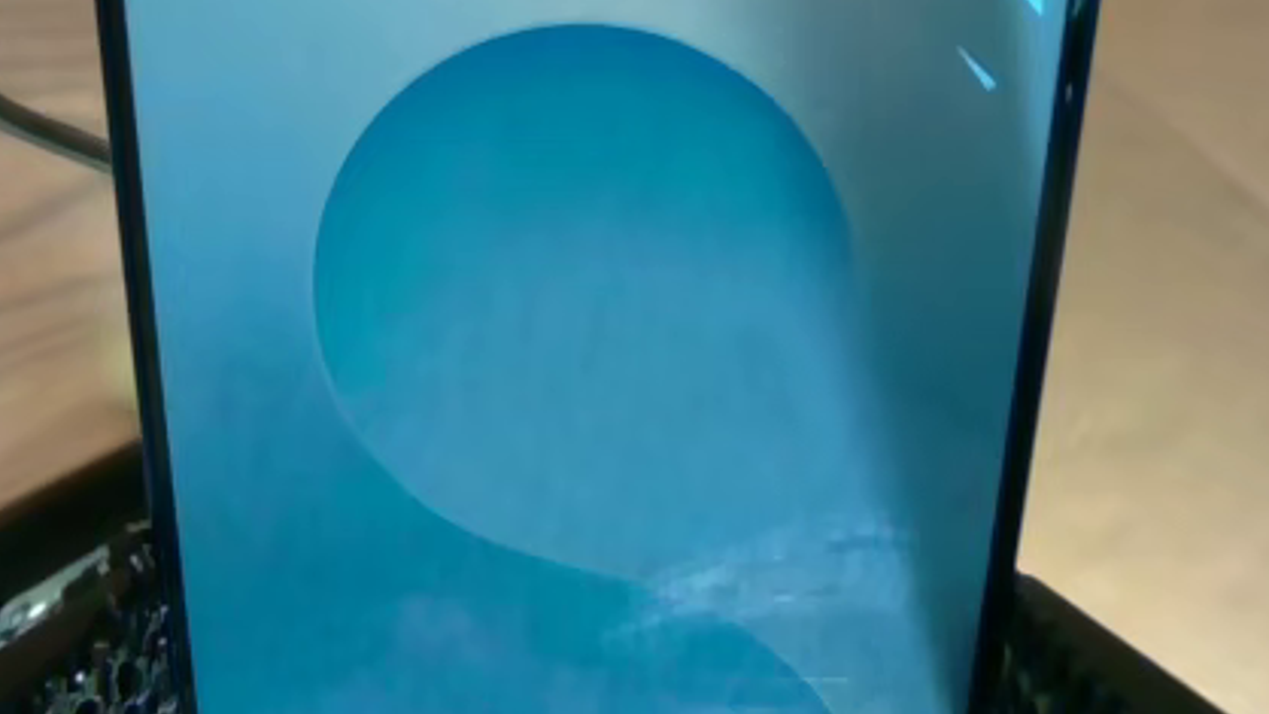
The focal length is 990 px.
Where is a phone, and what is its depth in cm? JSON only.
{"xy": [596, 7], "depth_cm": 7.6}
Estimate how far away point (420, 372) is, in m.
0.082
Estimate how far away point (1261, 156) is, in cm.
70.1
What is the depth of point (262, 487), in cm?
8.4
